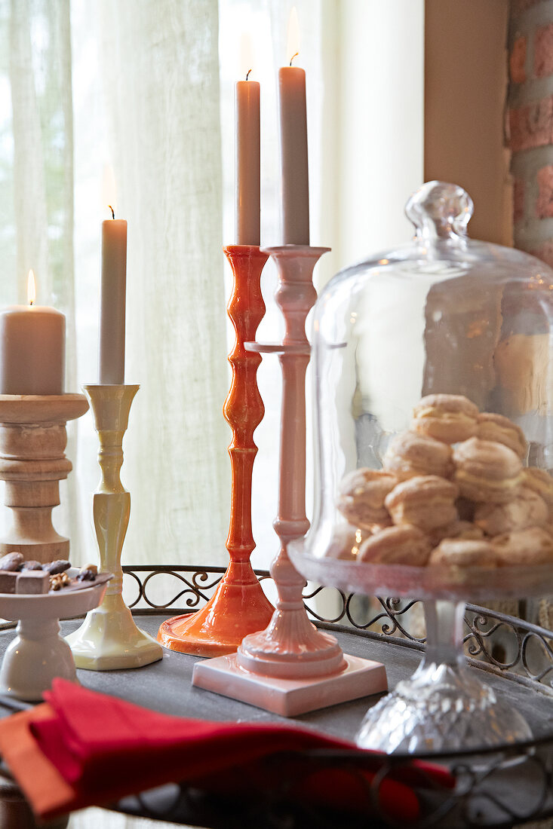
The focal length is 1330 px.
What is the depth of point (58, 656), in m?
0.900
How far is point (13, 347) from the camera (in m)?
1.050
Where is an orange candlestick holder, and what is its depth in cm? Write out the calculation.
Location: (244, 420)
Endpoints: (214, 656), (254, 248)
Apparent size = √((254 − 214)² + (656 − 248)²) = 410 px
Real size ≈ 32.0 cm
Depth = focal length × real size / apparent size = 1330 × 32.0 / 410 = 103.8 cm
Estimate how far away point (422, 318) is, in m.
1.033
